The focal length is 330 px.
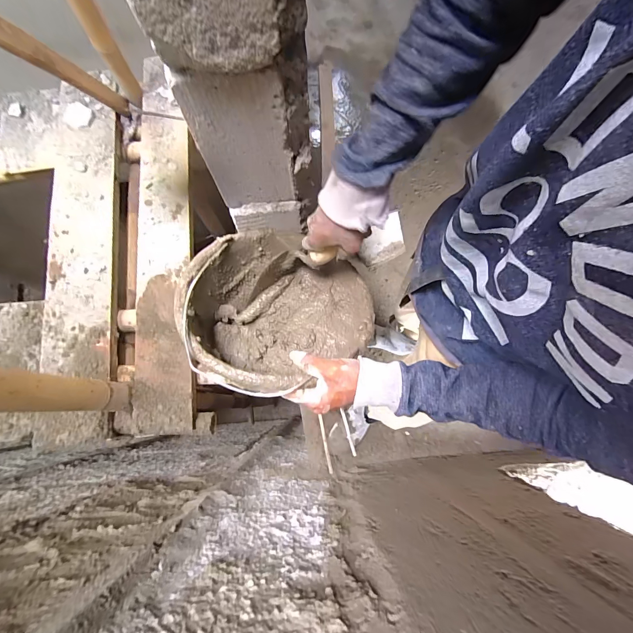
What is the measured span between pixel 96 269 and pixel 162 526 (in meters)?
0.862

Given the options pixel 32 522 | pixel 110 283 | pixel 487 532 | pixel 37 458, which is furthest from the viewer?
pixel 37 458

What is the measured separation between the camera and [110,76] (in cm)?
127.0

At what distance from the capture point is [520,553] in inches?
18.65

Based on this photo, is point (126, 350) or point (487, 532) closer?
point (487, 532)

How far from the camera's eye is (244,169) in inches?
15.52

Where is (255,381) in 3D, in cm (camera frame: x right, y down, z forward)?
(-7.0, 7.5, 38.4)

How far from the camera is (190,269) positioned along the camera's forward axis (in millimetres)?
448

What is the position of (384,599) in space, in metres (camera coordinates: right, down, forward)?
(0.082, 0.345, 0.403)

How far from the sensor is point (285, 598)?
0.443 metres

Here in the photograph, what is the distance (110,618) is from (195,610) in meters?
0.103

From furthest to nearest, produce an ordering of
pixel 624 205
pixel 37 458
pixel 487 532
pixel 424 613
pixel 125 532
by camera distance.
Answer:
pixel 37 458, pixel 125 532, pixel 487 532, pixel 424 613, pixel 624 205

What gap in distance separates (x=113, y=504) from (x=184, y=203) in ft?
3.166

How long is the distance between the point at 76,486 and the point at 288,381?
1.198 metres

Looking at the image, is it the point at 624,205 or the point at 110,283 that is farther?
the point at 110,283

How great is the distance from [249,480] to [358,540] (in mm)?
597

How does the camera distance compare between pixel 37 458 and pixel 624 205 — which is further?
pixel 37 458

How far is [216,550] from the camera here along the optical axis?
0.603 metres

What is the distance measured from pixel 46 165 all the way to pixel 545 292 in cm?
166.9

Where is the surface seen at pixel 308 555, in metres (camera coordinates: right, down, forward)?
(-0.013, 0.407, 0.563)

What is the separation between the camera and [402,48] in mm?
279

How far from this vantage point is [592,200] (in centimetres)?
17.9

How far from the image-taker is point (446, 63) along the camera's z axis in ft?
0.876
